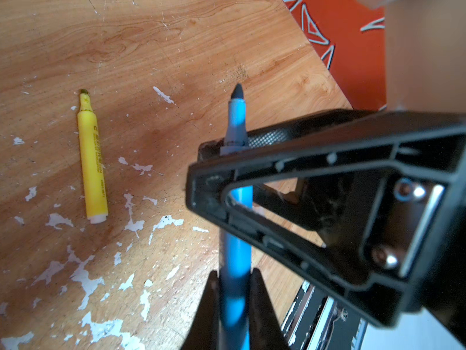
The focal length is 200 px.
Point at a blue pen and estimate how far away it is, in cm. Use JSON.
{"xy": [235, 250], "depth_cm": 8.3}
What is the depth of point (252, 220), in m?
0.07
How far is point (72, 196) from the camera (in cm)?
17.7
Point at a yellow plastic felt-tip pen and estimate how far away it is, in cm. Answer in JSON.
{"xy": [89, 141], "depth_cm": 18.2}
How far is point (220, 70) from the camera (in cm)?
29.8
